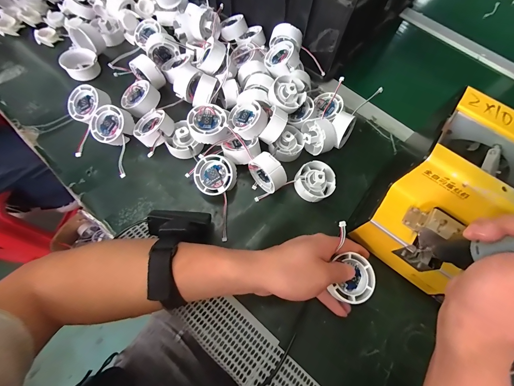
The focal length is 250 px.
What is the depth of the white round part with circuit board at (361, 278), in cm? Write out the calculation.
Edges: (351, 252), (351, 304)
Actual size ≈ 6.1 cm
Size in the image = 304 − 252 = 52 px
Distance = focal length × actual size / size in the image = 250 × 6.1 / 52 = 29.3 cm
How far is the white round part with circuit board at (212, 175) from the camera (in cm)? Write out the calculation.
Edges: (192, 175), (237, 175)
Actual size ≈ 6.1 cm
Size in the image = 237 − 192 = 45 px
Distance = focal length × actual size / size in the image = 250 × 6.1 / 45 = 33.9 cm
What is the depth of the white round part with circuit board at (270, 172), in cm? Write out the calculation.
Edges: (255, 157), (278, 188)
Actual size ≈ 5.5 cm
Size in the image = √((278 − 255)² + (188 − 157)²) = 39 px
Distance = focal length × actual size / size in the image = 250 × 5.5 / 39 = 35.3 cm
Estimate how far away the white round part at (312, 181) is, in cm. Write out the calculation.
Edges: (293, 180), (335, 180)
Actual size ≈ 6.1 cm
Size in the image = 335 − 293 = 42 px
Distance = focal length × actual size / size in the image = 250 × 6.1 / 42 = 36.3 cm
